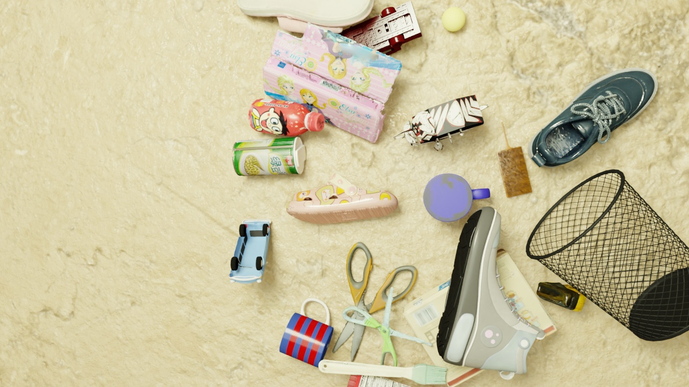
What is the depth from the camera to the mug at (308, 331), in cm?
89.9
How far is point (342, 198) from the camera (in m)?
0.837
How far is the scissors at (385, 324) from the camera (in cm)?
86.5
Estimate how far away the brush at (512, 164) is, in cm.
85.1
